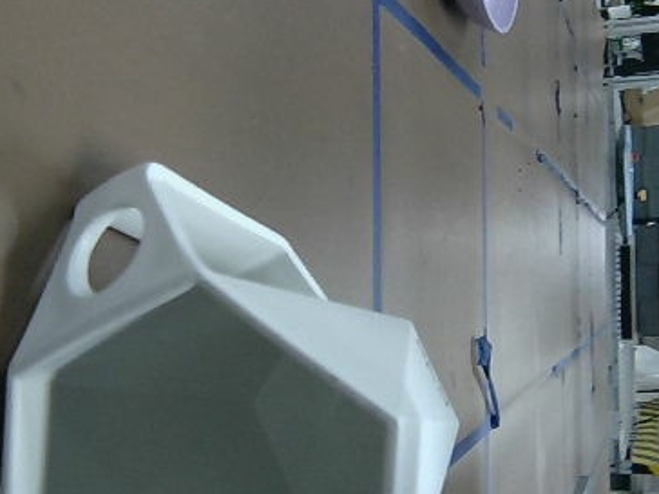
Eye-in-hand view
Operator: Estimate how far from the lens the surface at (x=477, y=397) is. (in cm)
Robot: 56.6 cm
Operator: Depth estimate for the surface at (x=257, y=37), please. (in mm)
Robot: 265 mm
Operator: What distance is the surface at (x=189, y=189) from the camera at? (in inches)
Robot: 7.6 in
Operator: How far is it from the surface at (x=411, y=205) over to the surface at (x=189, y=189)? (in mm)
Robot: 244 mm
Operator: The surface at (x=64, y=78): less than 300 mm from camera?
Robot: yes
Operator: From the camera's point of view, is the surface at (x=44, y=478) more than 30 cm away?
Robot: no
